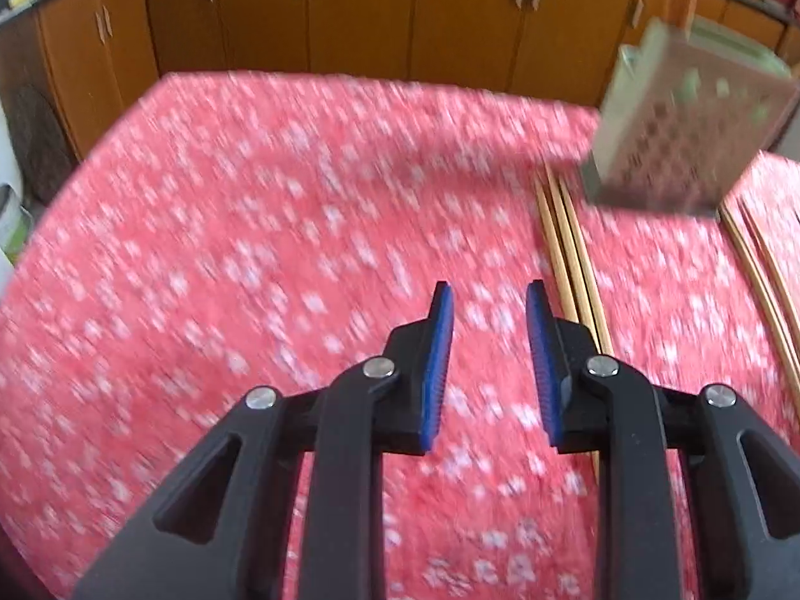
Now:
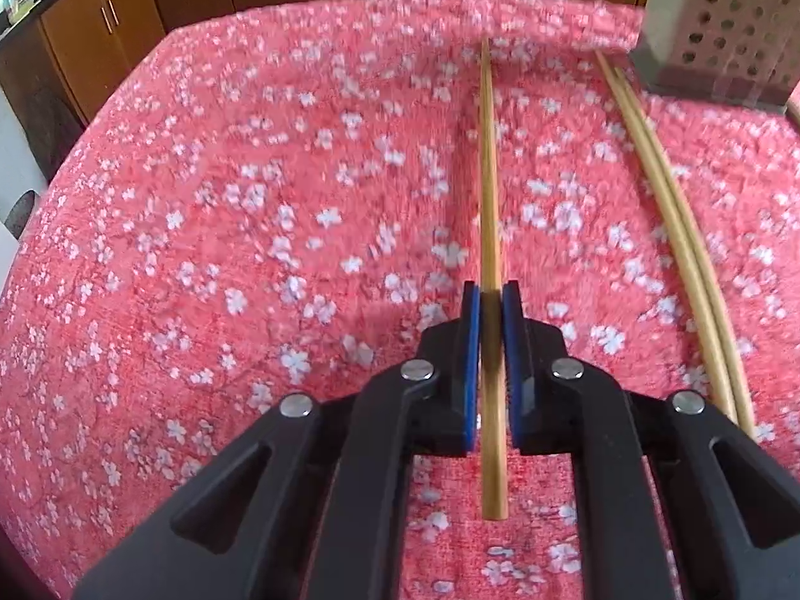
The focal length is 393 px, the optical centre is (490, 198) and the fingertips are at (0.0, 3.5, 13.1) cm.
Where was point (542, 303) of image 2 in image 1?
[476, 383]
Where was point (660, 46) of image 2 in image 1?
[602, 166]
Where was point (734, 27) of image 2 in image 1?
[671, 150]
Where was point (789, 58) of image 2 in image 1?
[721, 173]
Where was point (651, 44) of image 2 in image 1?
[596, 162]
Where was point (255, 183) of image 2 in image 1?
[251, 264]
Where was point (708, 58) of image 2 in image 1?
[645, 176]
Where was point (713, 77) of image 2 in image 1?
[648, 192]
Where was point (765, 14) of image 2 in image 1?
[700, 139]
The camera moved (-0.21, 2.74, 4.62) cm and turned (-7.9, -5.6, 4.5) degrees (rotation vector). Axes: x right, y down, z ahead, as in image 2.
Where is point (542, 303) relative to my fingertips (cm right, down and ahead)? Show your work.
In image 1: (476, 383)
Lens distortion: too large to triangulate
Estimated depth ≈ 14.3 cm
Right of the camera = (x - centre x) * depth / focal length = (542 - 490) * 14.3 / 393 = 1.9 cm
Down from the camera = (y - centre y) * depth / focal length = (303 - 198) * 14.3 / 393 = 3.8 cm
From the fingertips = (right, down, depth) - fingertips = (1.9, 3.8, 14.3) - (0.0, 3.5, 13.1) = (1.9, 0.3, 1.2) cm
If I closed now, would that point be between the fingertips? maybe
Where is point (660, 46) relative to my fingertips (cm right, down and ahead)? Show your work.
In image 1: (602, 166)
Lens distortion: too large to triangulate
Estimated depth ≈ 22.0 cm
Right of the camera ≈ 10.8 cm
Down from the camera ≈ -9.7 cm
From the fingertips = (right, down, depth) - fingertips = (10.8, -9.7, 22.0) - (0.0, 3.5, 13.1) = (10.8, -13.2, 8.9) cm
If I closed now, would that point be between the fingertips? no
